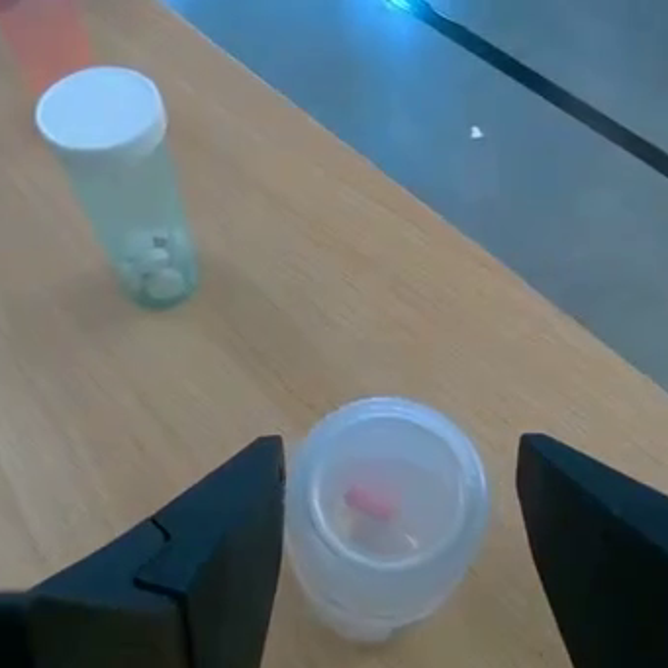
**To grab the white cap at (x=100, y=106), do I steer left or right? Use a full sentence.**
Measured against the claw, the white cap at (x=100, y=106) lies left.

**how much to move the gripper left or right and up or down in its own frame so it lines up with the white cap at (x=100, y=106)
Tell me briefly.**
It's 63 mm to the left and 57 mm up.

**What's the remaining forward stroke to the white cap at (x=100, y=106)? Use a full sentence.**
The remaining forward travel before the fingers are even with the white cap at (x=100, y=106) is 46 mm.

